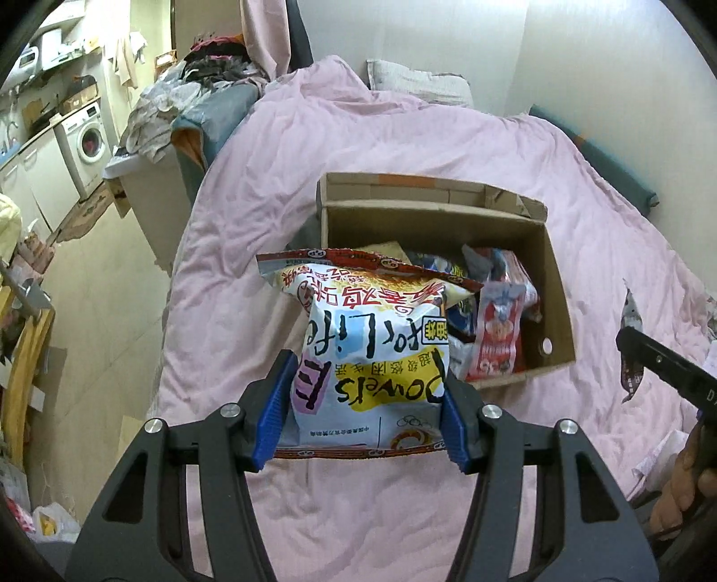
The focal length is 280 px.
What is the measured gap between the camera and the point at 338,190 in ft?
1.394

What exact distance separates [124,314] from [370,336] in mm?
1256

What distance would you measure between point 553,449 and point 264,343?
1.027 ft

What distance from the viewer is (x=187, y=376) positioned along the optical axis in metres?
0.278

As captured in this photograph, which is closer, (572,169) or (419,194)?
(419,194)

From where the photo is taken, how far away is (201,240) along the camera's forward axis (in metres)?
0.363

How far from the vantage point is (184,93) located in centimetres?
51.5

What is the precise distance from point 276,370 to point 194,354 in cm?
26.8

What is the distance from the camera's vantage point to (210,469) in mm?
48

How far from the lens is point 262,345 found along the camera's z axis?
31.4 centimetres

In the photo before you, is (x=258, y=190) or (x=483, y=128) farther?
(x=483, y=128)

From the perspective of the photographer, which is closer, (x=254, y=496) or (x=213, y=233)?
(x=254, y=496)

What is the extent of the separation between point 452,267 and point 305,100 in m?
0.743

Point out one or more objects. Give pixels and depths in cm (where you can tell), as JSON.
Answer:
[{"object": "washing machine", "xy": [89, 139]}, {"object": "pale pillow", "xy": [416, 90], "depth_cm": 116.5}, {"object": "pink duvet", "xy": [277, 188], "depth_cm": 46.8}]

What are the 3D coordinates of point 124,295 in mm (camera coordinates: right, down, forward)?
(-1049, 32, 901)

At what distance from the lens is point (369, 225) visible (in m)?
0.296

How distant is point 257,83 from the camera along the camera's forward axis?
63.8cm

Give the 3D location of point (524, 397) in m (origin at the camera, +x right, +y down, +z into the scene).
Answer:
(0.214, 0.142, 0.292)
